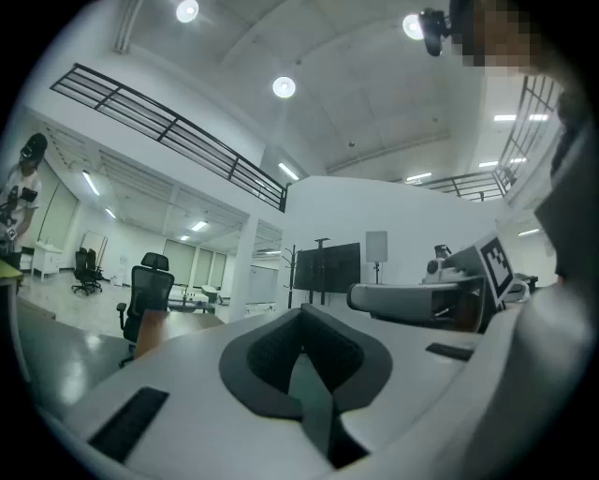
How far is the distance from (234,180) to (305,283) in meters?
2.541

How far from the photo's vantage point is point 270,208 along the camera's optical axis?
3.189 metres

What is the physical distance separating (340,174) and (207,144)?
566.0 cm

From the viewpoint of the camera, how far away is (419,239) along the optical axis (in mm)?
1713

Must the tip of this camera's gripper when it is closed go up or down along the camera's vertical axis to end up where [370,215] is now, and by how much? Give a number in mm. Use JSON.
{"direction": "up", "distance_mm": 460}

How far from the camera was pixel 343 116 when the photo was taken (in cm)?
375.2

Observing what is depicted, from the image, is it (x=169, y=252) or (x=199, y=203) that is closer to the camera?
(x=199, y=203)

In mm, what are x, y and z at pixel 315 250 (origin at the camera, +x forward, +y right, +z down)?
(2350, 254, 202)

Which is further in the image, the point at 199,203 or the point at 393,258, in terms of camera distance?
the point at 199,203

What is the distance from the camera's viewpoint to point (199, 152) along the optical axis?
2.117m

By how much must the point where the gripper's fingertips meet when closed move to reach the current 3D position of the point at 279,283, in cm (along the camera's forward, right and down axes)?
(291.8, -48.1, 94.1)

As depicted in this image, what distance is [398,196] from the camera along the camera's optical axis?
6.760 feet

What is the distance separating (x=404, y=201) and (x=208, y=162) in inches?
143.09

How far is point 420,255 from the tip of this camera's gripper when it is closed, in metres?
2.299

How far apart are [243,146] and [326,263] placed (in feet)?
11.095

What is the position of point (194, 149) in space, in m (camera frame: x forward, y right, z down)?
(2.024, -2.004, -1.680)

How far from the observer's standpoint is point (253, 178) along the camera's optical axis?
3.147 meters

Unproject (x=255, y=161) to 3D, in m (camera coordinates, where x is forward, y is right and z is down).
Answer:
(3.301, -1.182, -1.994)

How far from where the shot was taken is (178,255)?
526.1 cm

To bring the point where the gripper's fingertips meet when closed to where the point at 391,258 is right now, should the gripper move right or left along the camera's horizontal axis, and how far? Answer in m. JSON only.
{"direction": "right", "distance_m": 1.342}

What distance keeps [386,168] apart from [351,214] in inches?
192.64

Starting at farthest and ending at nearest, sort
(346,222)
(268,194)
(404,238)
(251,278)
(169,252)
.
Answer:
(169,252) > (268,194) > (251,278) > (346,222) > (404,238)

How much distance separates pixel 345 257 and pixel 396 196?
4.586ft

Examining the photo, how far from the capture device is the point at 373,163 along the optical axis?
5.286 meters

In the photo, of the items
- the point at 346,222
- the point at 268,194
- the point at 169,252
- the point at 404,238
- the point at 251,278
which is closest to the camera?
the point at 404,238

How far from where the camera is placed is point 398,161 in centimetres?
488.5

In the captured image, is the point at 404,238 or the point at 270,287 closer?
the point at 404,238
